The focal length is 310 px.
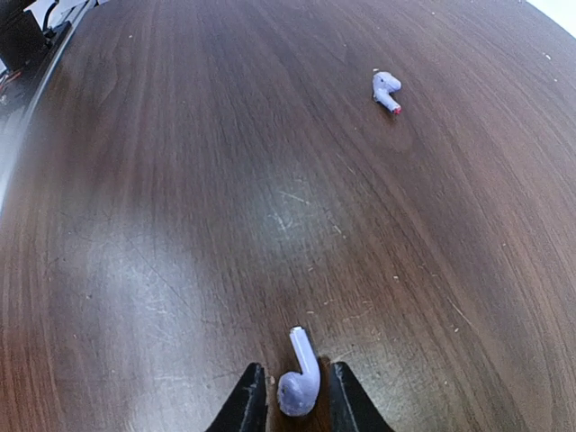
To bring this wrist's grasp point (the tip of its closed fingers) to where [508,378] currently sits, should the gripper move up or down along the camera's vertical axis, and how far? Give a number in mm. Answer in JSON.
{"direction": "down", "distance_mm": 17}

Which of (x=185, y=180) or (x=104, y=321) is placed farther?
(x=185, y=180)

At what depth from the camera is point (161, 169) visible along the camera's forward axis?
0.156 metres

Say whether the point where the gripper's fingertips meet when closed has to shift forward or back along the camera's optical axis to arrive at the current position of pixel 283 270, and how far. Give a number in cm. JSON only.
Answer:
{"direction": "forward", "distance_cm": 3.5}

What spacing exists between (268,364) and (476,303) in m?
0.093

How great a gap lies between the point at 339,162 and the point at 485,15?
0.316m

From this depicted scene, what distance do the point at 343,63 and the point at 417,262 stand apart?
0.148 m

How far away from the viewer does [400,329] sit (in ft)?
0.369

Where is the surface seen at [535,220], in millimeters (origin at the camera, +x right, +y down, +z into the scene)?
(134, 4, 132)

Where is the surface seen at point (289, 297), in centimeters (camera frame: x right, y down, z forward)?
(-0.1, 3.4, 12.1)

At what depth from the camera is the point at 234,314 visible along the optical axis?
0.119 metres

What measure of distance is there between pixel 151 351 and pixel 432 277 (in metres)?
0.125

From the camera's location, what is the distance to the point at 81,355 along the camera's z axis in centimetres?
10.8

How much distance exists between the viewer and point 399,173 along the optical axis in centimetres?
14.9

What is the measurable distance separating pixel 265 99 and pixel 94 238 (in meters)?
0.128

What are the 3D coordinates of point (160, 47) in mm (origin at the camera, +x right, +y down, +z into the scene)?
(-117, -148, 226)

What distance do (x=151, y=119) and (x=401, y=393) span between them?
20.3 cm

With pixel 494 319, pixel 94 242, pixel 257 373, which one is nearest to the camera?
pixel 257 373

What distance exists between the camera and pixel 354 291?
12.1 cm

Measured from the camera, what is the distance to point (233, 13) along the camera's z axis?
251mm

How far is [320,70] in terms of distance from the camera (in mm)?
193

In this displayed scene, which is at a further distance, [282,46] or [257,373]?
[282,46]

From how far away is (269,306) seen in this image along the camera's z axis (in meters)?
0.120

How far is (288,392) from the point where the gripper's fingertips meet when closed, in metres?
0.012

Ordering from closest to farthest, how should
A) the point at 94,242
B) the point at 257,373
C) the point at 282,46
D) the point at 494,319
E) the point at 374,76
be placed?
the point at 257,373, the point at 494,319, the point at 94,242, the point at 374,76, the point at 282,46

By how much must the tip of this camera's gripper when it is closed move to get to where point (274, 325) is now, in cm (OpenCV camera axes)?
(-0.9, -1.0, 2.4)

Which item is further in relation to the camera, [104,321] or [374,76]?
[374,76]
